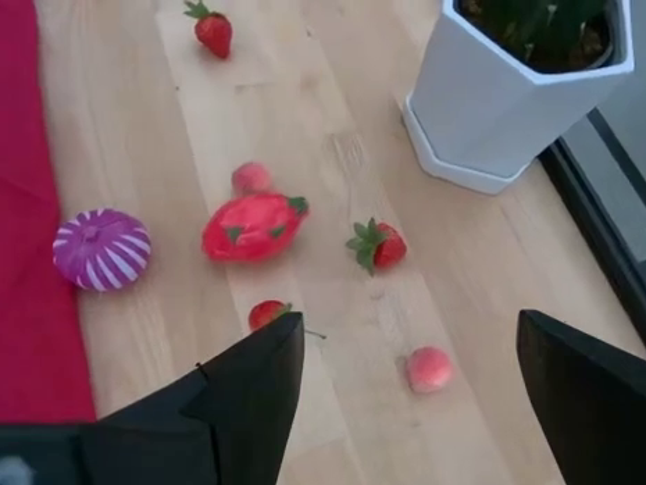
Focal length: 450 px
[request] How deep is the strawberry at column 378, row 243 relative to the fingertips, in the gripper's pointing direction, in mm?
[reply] 213 mm.
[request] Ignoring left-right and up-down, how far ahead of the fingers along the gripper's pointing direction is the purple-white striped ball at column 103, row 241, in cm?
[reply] 16.3 cm.
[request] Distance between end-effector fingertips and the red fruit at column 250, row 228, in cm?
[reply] 20.8 cm.
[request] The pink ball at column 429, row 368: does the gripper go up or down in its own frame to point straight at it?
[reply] Down.
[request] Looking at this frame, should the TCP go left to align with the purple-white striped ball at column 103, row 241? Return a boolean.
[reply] True
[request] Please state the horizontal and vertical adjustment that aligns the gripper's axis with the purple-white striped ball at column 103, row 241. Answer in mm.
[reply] 172 mm left / 34 mm down.
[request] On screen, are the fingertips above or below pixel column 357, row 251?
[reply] Below.
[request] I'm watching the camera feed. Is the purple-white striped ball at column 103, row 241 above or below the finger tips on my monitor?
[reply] Above.
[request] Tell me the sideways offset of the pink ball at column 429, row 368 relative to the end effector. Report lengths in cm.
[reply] 3.2 cm right.
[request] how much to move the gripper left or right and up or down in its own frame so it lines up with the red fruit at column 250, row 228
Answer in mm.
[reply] 87 mm left / 33 mm down.
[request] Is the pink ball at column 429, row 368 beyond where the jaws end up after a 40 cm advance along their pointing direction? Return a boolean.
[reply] False
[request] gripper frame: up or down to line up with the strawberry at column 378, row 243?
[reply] Down.
